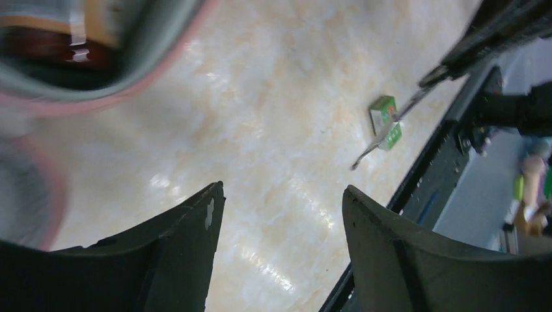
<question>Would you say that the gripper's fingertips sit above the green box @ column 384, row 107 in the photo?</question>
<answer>No.</answer>
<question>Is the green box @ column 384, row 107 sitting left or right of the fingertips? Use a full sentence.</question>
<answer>The lateral correction needed for the green box @ column 384, row 107 is to the right.</answer>
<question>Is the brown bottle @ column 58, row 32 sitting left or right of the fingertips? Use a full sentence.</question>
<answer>The lateral correction needed for the brown bottle @ column 58, row 32 is to the left.</answer>
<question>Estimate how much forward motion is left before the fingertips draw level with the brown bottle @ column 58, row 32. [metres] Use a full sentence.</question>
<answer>Moving straight along its axis, the tool tip reaches the level of the brown bottle @ column 58, row 32 after 0.030 m.</answer>
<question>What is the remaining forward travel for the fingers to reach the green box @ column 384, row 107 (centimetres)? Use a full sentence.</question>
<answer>The fingertips would draw level with the green box @ column 384, row 107 after a forward move of 17.2 cm.</answer>
